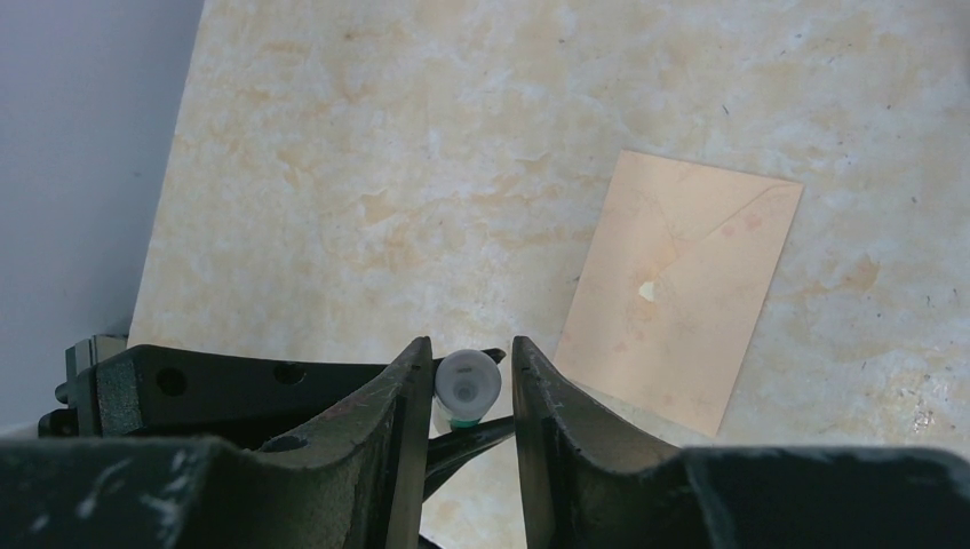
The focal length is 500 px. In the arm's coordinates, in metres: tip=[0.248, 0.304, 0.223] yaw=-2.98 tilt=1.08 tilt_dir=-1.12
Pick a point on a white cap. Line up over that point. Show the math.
White cap: pixel (466, 378)
Spot straight below the gripper: (619, 346)
Error right in the picture ≈ -0.004 m
Error up in the picture ≈ -0.010 m
Picture right, in the arm's axes = (cos(yaw), sin(yaw)) = (cos(-2.98), sin(-2.98)) = (-0.987, -0.161)
Picture up, in the arm's axes = (-sin(yaw), cos(yaw)) = (0.161, -0.987)
Move = error right × picture right + error up × picture up = -0.004 × (-0.987, -0.161) + (-0.010) × (0.161, -0.987) = (0.002, 0.011) m
Target = tip + move = (0.248, 0.304) + (0.002, 0.011) = (0.250, 0.315) m
Distance to move = √(0.002² + 0.011²) = 0.011 m
Lined up before the move (within 0.02 m)? 0.011 < 0.02, so yes
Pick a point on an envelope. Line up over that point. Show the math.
Envelope: pixel (696, 220)
Spot straight below the gripper: (619, 346)
Error right in the picture ≈ 0.052 m
Error up in the picture ≈ 0.080 m
Picture right, in the arm's axes = (cos(yaw), sin(yaw)) = (cos(-2.98), sin(-2.98)) = (-0.987, -0.161)
Picture up, in the arm's axes = (-sin(yaw), cos(yaw)) = (0.161, -0.987)
Move = error right × picture right + error up × picture up = 0.052 × (-0.987, -0.161) + 0.080 × (0.161, -0.987) = (-0.038, -0.087) m
Target = tip + move = (0.248, 0.304) + (-0.038, -0.087) = (0.210, 0.217) m
Distance to move = √((-0.038)² + (-0.087)²) = 0.095 m
Lined up before the move (within 0.02 m)? 0.095 ≥ 0.02, so no
